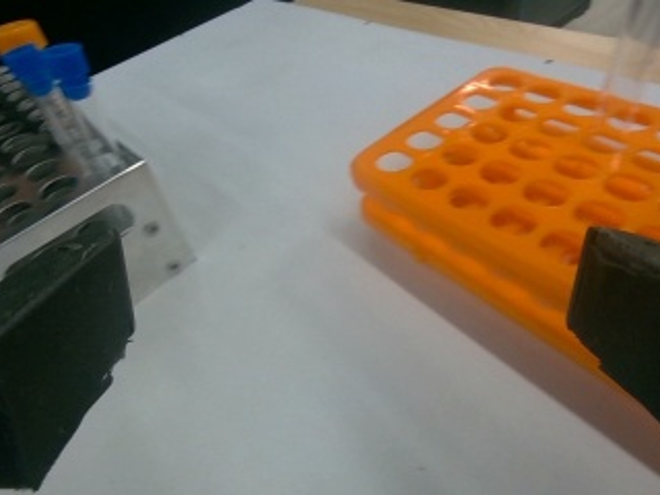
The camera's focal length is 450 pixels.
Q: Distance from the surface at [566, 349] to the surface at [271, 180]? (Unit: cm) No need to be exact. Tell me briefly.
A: Roughly 21 cm in a straight line.
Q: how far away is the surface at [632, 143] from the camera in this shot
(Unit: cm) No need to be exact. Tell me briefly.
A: That's 20 cm.
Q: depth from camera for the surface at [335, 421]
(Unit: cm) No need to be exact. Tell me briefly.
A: 19 cm.
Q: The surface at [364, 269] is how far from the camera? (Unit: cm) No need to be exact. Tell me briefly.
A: Roughly 24 cm from the viewpoint.
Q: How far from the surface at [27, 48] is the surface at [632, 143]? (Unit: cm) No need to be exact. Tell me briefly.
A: Just about 28 cm.
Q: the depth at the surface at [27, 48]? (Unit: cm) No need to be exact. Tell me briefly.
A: About 20 cm from the camera.
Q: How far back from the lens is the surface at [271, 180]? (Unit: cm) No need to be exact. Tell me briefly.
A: Its depth is about 31 cm.
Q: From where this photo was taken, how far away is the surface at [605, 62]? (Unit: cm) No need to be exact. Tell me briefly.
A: Around 38 cm.
